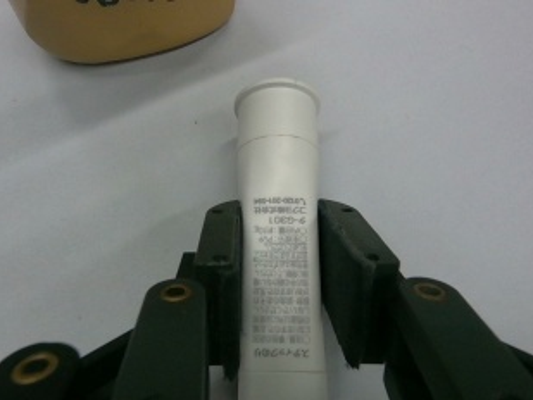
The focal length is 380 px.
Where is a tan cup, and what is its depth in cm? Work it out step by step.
Location: (88, 30)
Edges: (26, 31), (211, 31)
Apparent span = 211 − 26 = 185 px
Physical span ≈ 6.3 cm
Distance from the camera = focal length × physical span ÷ apparent span = 380 × 6.3 ÷ 185 = 12.9 cm
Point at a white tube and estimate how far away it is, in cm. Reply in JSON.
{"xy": [282, 378], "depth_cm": 7.7}
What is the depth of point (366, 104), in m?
0.14
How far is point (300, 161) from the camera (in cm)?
9.1
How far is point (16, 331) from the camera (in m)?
0.10
